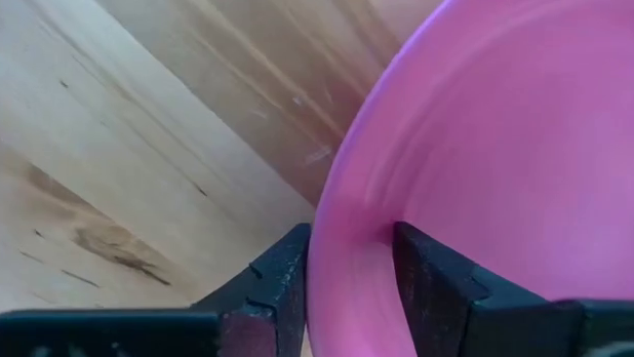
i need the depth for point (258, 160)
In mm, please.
Somewhere near 101 millimetres.

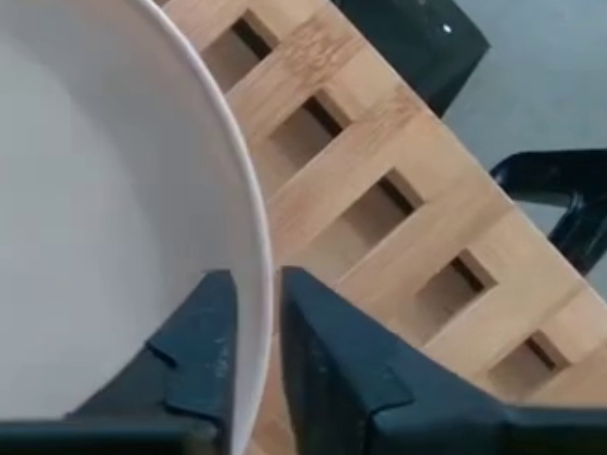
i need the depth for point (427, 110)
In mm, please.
Somewhere near 155 millimetres.

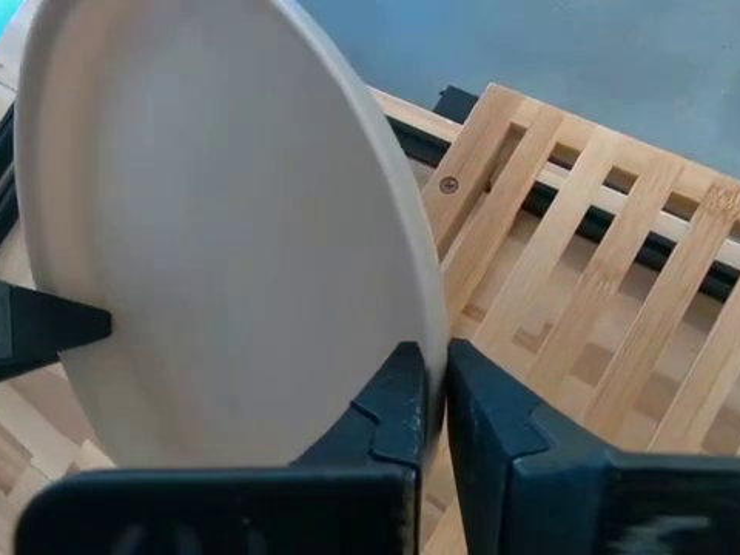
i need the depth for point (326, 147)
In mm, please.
Somewhere near 122 millimetres.

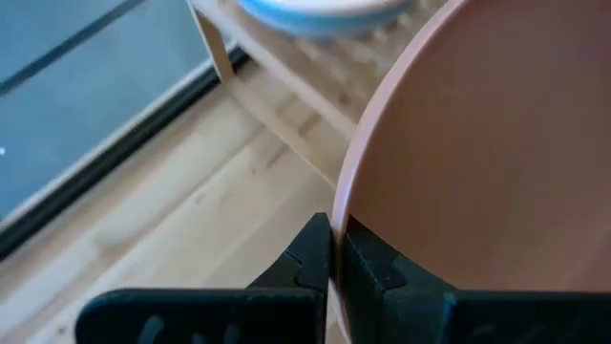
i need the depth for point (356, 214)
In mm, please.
Somewhere near 102 millimetres.

